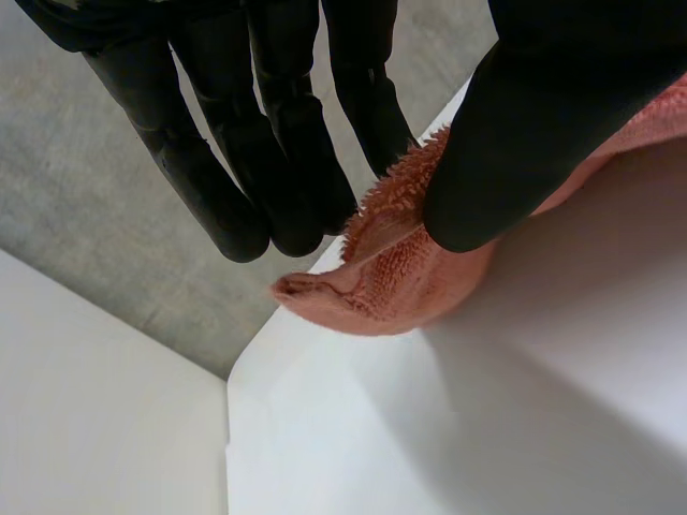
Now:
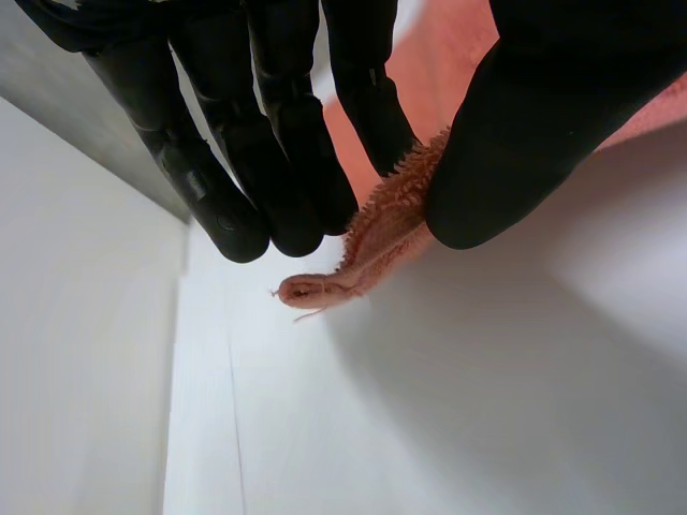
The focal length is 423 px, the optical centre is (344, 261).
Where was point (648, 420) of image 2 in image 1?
out of view
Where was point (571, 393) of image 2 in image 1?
out of view
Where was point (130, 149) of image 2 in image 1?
[170, 315]
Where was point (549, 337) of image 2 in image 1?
out of view
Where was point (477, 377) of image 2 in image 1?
out of view
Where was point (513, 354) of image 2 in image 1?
out of view
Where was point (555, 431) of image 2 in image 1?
out of view
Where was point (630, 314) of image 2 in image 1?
out of view
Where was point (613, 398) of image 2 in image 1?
out of view
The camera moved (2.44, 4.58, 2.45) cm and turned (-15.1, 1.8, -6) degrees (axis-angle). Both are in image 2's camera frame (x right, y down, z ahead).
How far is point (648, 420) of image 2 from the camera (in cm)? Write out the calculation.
In image 1: out of view, so can't triangulate
Estimated depth ~ 12.6 cm
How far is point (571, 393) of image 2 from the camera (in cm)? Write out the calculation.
In image 1: out of view, so can't triangulate
Estimated depth ~ 14.1 cm
